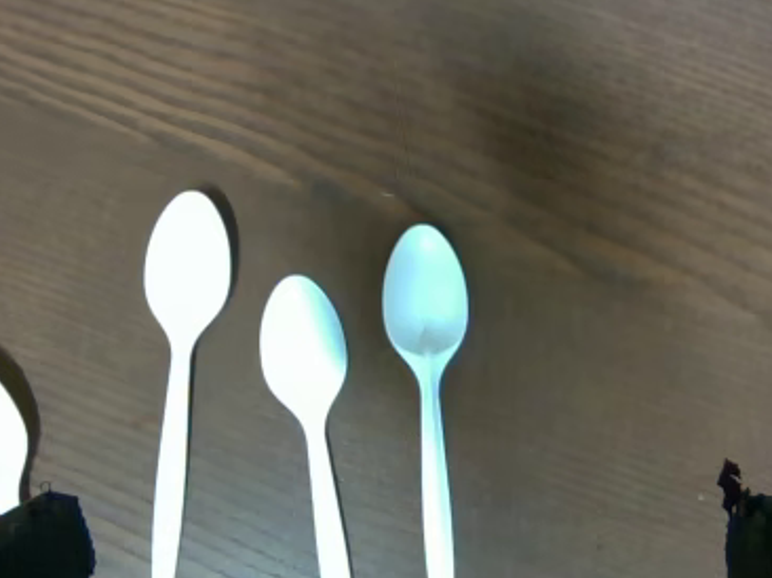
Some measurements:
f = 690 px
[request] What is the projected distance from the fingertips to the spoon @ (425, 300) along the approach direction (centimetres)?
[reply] ~19.7cm.
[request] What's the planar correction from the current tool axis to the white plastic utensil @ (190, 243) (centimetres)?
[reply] 9.3cm left / 4.3cm down.
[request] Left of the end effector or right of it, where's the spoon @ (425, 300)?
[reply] Right.
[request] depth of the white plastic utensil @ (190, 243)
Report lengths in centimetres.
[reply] ~30.4cm.
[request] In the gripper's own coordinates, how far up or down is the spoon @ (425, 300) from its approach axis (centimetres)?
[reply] 6.4cm down.
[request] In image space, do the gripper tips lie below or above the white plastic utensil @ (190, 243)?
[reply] Below.
